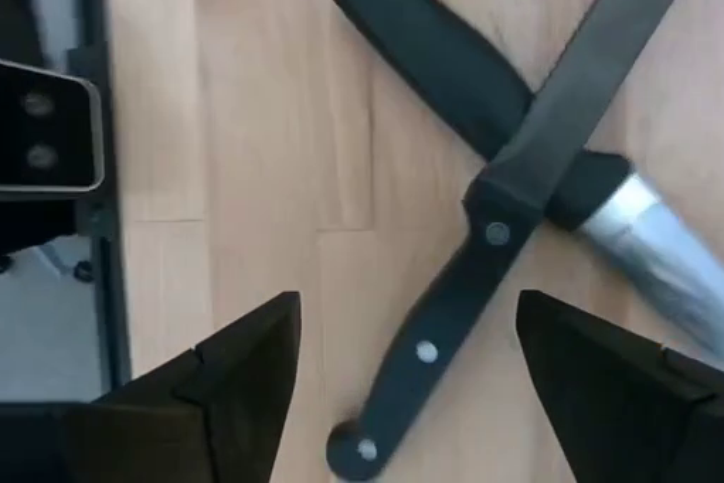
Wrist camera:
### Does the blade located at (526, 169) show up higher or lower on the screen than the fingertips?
higher

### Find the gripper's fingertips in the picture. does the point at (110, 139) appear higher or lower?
higher

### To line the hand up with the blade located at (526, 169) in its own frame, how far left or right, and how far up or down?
right: 28 mm, up: 31 mm

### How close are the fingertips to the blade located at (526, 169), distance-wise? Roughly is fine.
about 44 mm

